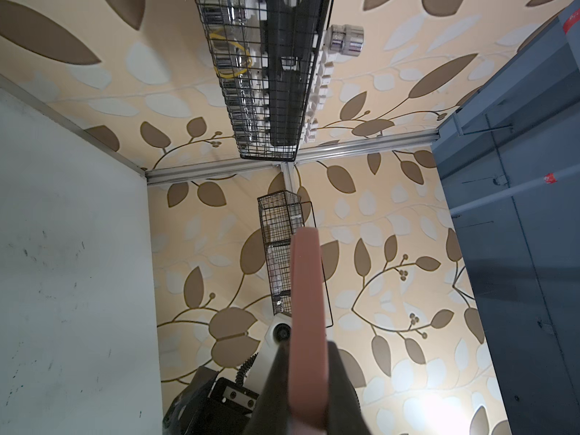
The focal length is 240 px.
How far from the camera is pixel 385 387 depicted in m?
0.678

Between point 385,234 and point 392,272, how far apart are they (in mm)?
111

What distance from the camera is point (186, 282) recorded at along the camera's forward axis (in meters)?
0.738

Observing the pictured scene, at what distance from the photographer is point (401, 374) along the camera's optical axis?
683 mm

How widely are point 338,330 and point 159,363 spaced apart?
50.3 cm

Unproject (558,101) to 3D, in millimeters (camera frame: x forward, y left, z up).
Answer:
(2004, -2421, 981)

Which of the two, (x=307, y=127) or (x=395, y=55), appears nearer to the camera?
(x=307, y=127)

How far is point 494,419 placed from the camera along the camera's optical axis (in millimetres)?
652

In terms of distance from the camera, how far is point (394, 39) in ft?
1.402

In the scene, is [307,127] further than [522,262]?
No

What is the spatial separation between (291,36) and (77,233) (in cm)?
47.8

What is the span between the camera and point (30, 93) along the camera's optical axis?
16.89 inches

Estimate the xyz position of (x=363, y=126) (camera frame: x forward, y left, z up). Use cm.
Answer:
(70.9, -22.0, 25.3)

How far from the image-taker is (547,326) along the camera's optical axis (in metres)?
2.253

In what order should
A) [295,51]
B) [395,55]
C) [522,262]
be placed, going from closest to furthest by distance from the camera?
1. [295,51]
2. [395,55]
3. [522,262]

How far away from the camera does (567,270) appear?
2058 millimetres

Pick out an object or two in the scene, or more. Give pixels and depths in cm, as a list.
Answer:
- phone case (307, 319): 7.3 cm

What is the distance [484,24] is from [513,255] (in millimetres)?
3076
